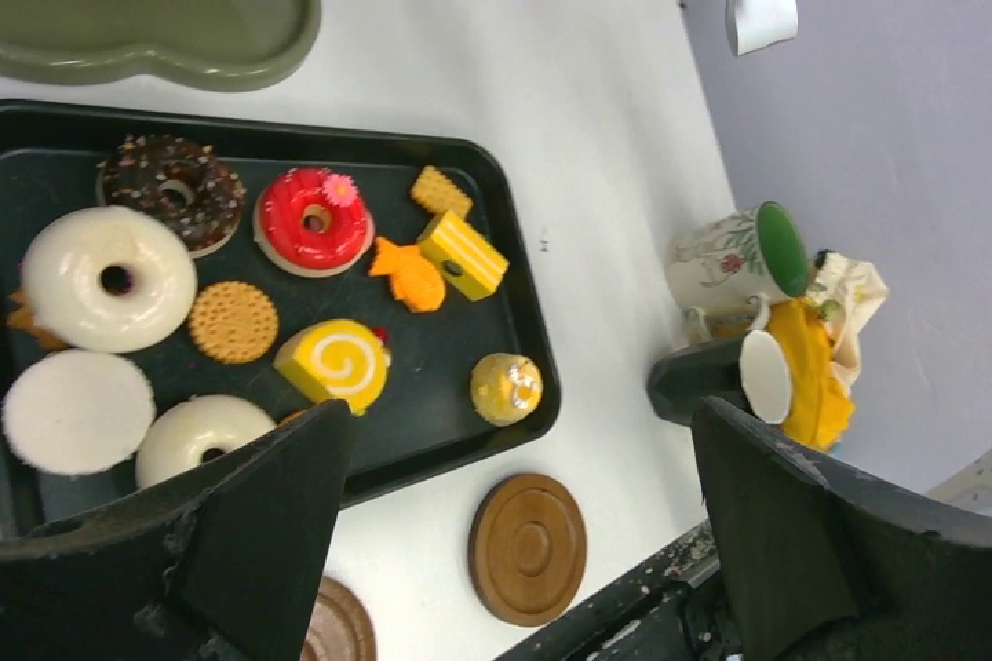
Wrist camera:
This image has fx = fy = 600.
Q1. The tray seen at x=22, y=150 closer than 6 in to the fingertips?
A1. no

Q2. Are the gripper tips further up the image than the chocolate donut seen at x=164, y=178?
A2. No.

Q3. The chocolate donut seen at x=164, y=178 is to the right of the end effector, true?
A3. no

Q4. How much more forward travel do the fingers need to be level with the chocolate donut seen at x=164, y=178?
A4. Around 7.5 in forward.

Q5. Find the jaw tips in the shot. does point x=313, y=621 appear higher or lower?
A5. In the shot, point x=313, y=621 appears lower than the jaw tips.

